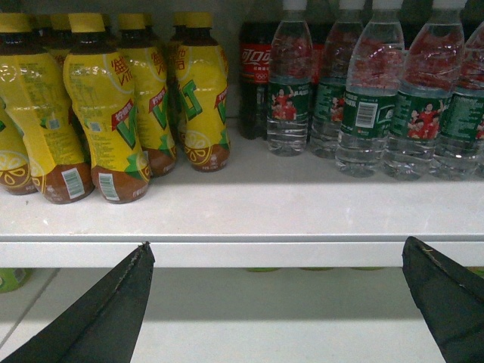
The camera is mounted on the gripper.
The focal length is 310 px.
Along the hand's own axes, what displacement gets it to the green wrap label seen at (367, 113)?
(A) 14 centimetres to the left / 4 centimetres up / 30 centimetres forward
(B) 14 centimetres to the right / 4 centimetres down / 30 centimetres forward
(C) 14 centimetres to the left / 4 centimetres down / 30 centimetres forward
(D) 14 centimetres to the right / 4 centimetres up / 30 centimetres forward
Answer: B
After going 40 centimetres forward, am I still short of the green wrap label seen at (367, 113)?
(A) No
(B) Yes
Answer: A
